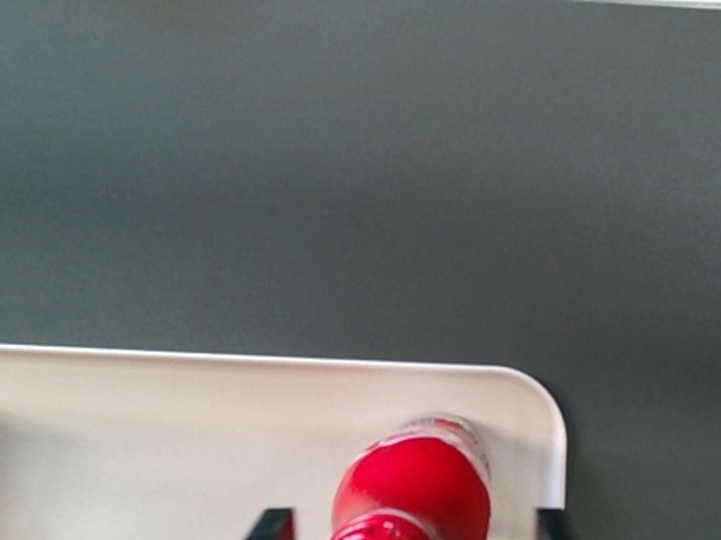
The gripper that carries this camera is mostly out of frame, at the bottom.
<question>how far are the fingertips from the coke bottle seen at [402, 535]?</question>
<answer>0.6 inches</answer>
